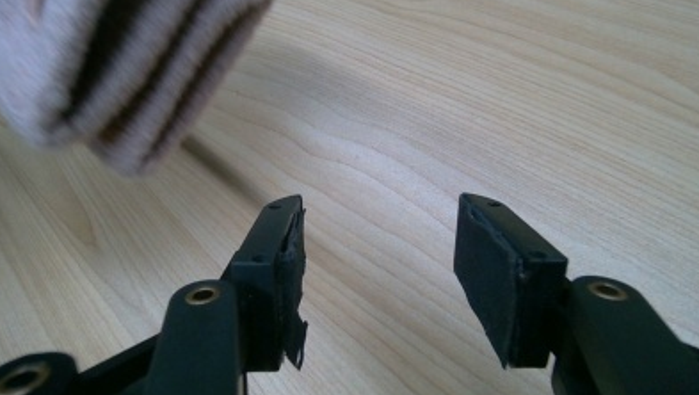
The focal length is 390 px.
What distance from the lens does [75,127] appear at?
0.106m

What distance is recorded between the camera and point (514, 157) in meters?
0.175

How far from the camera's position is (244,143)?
0.684ft

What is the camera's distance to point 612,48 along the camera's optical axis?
0.634 ft

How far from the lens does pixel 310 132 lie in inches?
8.00

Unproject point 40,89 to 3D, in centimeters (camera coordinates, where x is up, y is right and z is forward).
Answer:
(2.8, -7.9, 9.8)

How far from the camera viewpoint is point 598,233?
15.2 centimetres

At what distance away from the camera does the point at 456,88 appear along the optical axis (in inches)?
7.86

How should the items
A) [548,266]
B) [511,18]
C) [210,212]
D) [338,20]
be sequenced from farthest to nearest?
[338,20] → [511,18] → [210,212] → [548,266]

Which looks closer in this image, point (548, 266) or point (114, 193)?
point (548, 266)

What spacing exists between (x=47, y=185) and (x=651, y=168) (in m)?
0.310

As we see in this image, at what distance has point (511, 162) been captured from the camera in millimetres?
174

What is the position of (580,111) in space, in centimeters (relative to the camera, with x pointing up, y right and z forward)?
(4.0, 10.8, 18.0)

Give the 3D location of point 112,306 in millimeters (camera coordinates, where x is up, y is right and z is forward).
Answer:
(-51, -109, 176)

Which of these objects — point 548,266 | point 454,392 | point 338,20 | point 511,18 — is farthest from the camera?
point 338,20

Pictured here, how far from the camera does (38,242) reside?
0.671 ft

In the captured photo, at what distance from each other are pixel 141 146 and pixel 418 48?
161 millimetres

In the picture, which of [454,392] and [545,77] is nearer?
[454,392]

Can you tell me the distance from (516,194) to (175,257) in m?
0.158

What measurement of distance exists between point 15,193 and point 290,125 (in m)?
0.172

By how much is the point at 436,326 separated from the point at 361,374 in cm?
3.3

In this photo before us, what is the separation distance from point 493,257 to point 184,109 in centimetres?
9.6
